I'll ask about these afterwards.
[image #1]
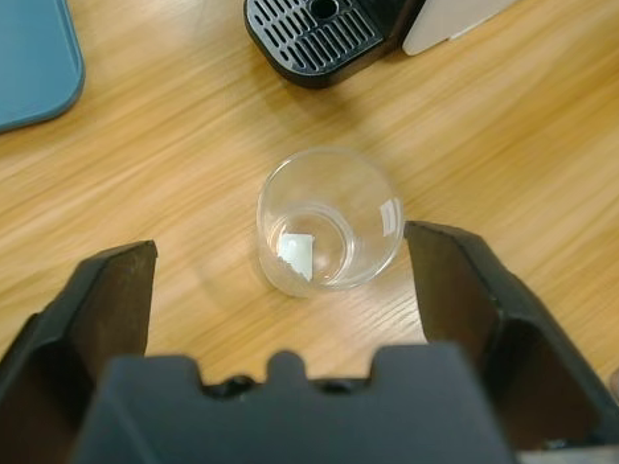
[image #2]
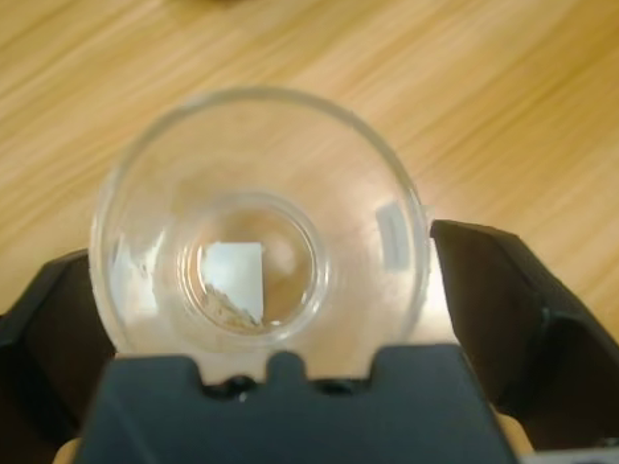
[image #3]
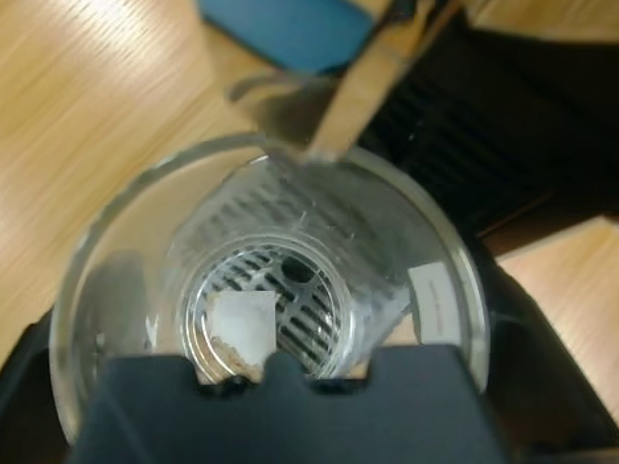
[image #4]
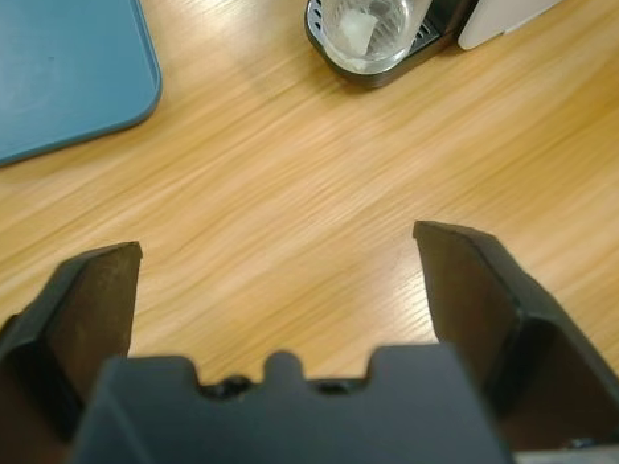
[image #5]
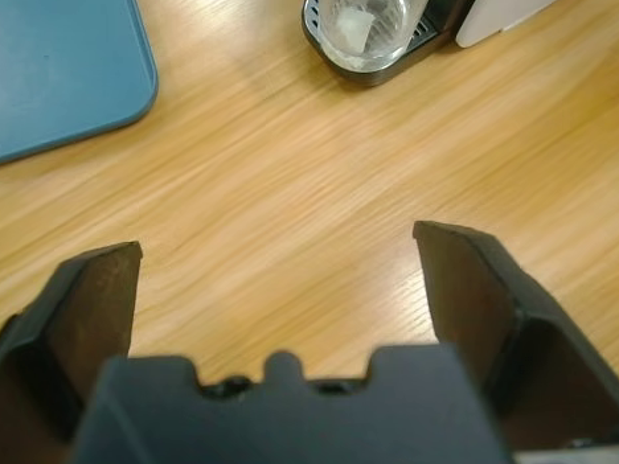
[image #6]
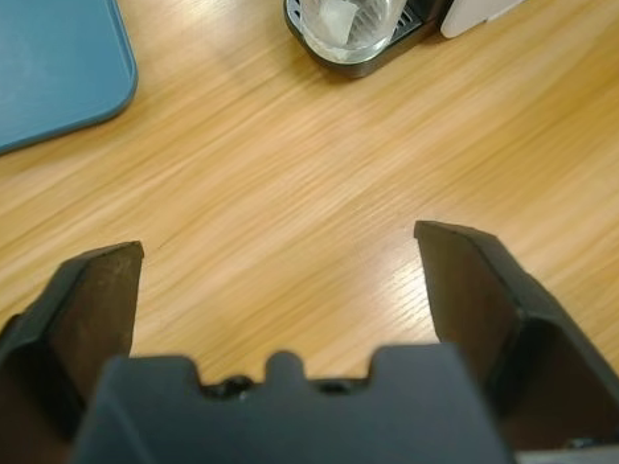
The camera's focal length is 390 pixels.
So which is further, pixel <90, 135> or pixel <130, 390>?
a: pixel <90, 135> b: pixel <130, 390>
a: pixel <90, 135>
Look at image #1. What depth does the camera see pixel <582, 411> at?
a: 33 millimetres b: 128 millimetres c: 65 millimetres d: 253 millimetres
c: 65 millimetres
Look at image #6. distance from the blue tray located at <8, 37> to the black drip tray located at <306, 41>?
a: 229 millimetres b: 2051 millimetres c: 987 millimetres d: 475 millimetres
a: 229 millimetres
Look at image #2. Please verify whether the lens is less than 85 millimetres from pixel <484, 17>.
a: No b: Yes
a: No
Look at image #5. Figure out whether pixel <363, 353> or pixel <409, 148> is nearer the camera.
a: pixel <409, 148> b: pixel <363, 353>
b: pixel <363, 353>
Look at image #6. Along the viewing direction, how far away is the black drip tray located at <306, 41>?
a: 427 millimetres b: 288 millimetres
b: 288 millimetres
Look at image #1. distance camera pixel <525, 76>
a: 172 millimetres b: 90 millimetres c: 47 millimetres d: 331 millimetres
d: 331 millimetres
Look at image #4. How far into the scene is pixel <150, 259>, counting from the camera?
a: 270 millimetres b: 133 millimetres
a: 270 millimetres
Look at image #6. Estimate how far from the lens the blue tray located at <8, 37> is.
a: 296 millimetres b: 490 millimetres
a: 296 millimetres
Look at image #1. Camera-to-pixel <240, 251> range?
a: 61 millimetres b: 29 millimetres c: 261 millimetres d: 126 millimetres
c: 261 millimetres
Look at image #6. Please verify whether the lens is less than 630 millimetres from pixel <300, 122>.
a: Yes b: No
a: Yes
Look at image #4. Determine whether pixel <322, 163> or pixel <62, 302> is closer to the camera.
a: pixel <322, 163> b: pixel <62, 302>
b: pixel <62, 302>
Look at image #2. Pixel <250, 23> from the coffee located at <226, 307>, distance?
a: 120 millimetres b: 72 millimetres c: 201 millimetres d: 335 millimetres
a: 120 millimetres
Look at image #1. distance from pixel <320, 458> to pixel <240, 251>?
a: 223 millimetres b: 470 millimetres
a: 223 millimetres
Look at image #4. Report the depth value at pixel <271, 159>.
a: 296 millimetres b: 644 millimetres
a: 296 millimetres
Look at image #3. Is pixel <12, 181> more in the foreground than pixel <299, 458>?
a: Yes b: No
b: No
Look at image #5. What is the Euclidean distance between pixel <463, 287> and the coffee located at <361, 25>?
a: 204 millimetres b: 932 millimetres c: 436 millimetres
a: 204 millimetres
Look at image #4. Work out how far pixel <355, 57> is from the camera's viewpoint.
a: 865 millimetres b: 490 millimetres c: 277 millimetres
c: 277 millimetres
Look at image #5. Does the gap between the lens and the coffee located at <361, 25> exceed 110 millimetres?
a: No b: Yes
b: Yes
